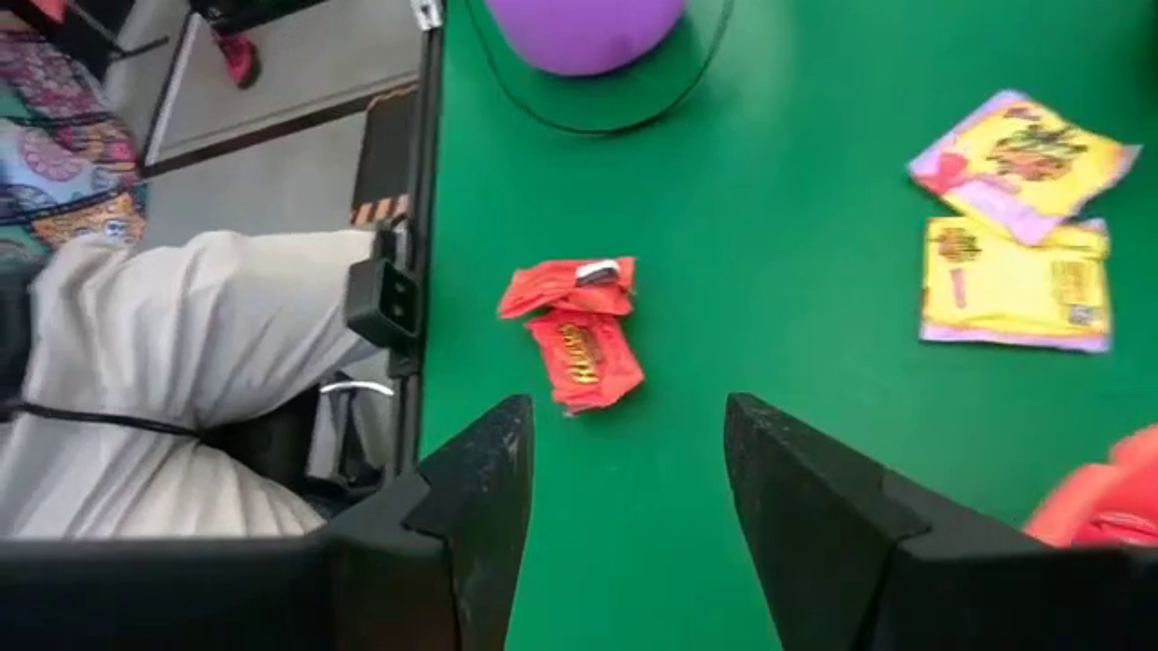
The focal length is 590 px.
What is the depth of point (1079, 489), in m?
0.152
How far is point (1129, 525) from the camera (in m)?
0.152
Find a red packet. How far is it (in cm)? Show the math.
Position in the image: (592, 367)
Endpoints: (548, 369), (626, 341)
Apparent span = √((626 − 548)² + (369 − 341)²) = 83 px
Real span ≈ 4.9 cm
Distance = focal length × real span / apparent span = 590 × 4.9 / 83 = 34.8 cm
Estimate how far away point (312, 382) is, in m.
0.705
